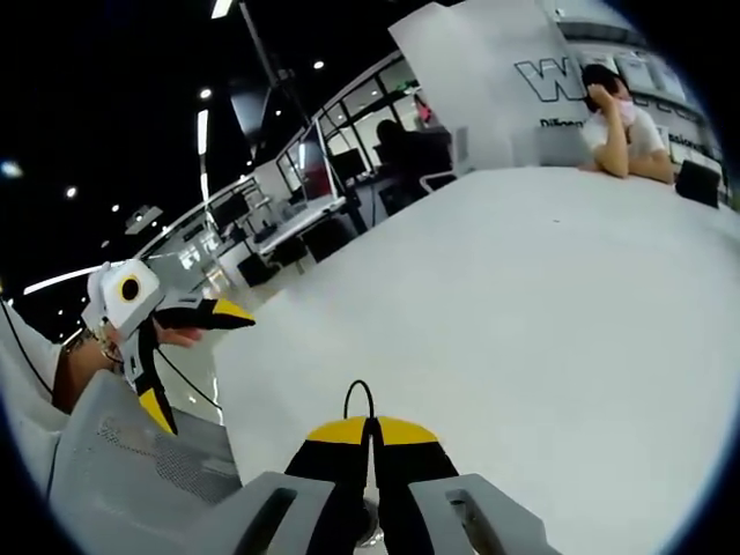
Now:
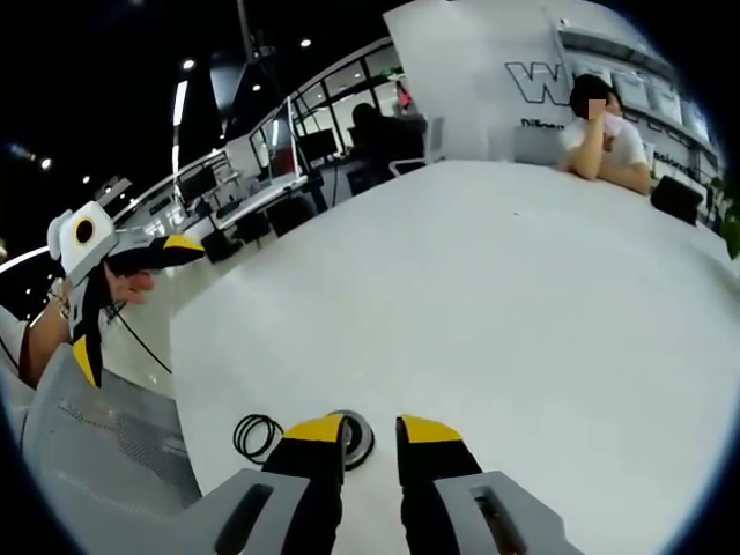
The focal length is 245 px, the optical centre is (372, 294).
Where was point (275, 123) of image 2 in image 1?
[301, 146]
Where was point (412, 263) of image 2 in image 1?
[458, 280]
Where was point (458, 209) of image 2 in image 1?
[496, 221]
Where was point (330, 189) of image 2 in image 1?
[368, 209]
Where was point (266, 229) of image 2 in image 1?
[303, 251]
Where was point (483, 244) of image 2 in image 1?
[526, 256]
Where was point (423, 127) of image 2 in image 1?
[448, 139]
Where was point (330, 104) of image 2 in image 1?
[351, 124]
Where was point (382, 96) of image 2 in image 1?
[402, 111]
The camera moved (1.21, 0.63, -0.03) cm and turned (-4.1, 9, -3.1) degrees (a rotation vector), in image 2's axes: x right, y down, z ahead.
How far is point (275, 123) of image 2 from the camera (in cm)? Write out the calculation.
Match in image 1: (301, 146)
Lens distortion: too large to triangulate
Depth by eye: about 59.6 cm
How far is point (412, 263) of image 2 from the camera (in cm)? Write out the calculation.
Match in image 1: (458, 280)
Lens distortion: small
With the camera's turn undone = (458, 280) rotated by (4.1, -9, 3.1) degrees = (418, 267)
Parallax in x = 418 - 412 = 6 px, too small to triangulate
Depth by eye: about 32.6 cm
